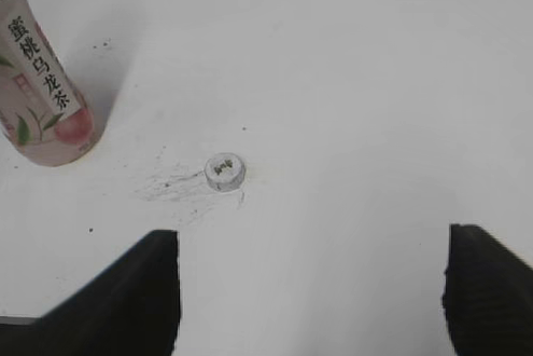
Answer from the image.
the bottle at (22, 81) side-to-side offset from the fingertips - left by 191 mm
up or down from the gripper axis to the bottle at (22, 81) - down
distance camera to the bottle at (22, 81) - 355 mm
